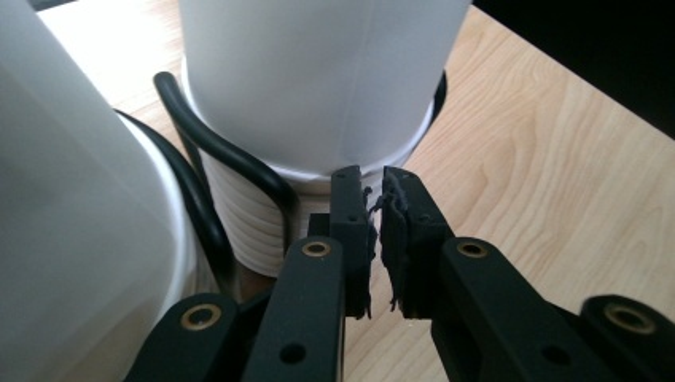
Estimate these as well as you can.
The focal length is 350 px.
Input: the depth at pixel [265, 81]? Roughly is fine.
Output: About 0.08 metres from the camera.
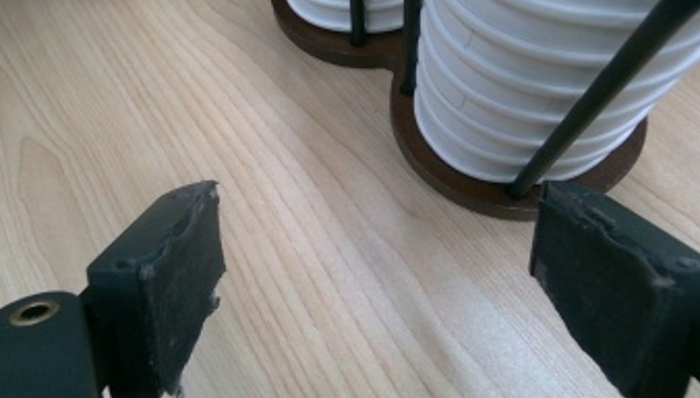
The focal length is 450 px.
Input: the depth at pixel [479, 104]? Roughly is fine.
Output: About 0.14 metres from the camera.
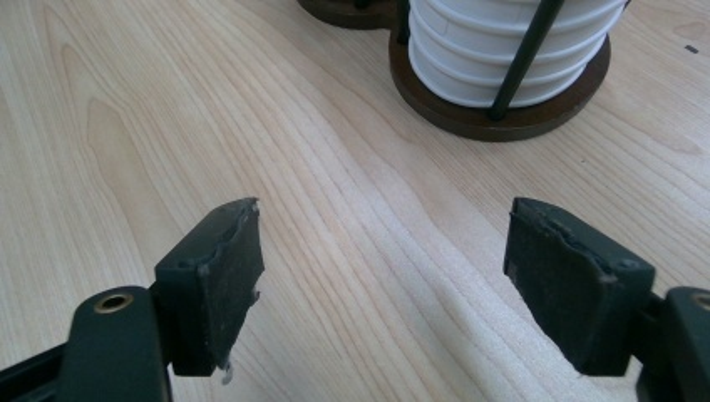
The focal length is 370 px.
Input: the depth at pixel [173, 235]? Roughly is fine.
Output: About 0.18 metres from the camera.
